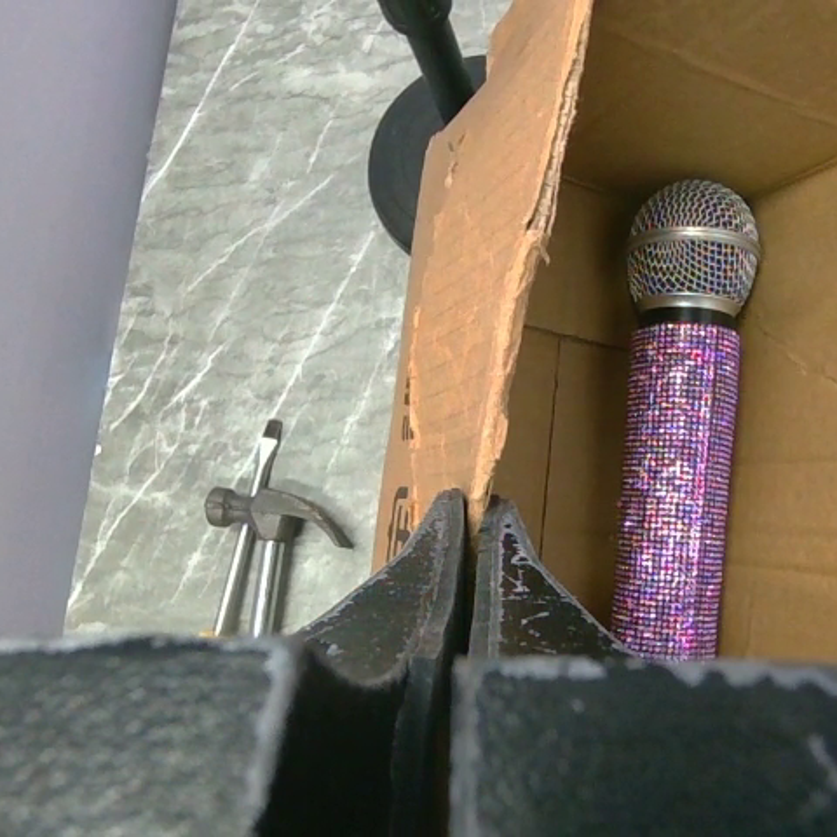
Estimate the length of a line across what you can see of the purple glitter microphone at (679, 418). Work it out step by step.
Physical size: about 3.8 cm
Edges: (628, 417), (734, 421)
Size in the image = sqrt((734 - 628)^2 + (421 - 417)^2) = 106 px
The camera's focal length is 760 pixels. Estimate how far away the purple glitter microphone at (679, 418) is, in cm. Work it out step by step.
Depth = focal length * physical size / size in the image = 760 * 3.8 / 106 = 27.2 cm
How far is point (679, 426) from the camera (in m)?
0.27
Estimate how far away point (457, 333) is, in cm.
16.7
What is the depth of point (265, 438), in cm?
35.5
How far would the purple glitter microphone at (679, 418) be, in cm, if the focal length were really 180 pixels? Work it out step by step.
Depth = focal length * physical size / size in the image = 180 * 3.8 / 106 = 6.5 cm
